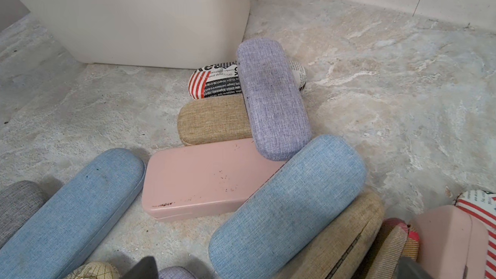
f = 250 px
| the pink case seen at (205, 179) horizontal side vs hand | Left |
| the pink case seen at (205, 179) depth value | 267 mm |
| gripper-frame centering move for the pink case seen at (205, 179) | Left by 73 mm, down by 81 mm |
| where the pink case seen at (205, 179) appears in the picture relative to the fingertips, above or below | Above |
